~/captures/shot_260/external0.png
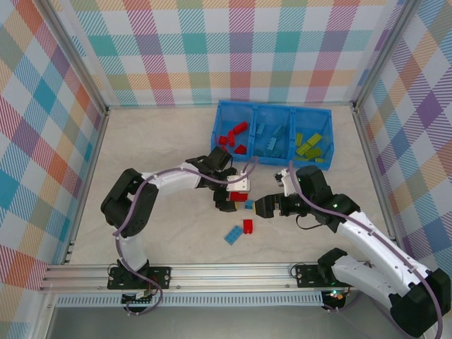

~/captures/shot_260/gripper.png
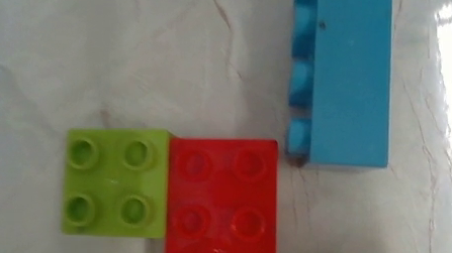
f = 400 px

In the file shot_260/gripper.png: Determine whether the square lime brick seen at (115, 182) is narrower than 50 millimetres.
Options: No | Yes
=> Yes
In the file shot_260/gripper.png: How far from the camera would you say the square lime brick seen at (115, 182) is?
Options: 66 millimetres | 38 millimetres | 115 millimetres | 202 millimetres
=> 115 millimetres
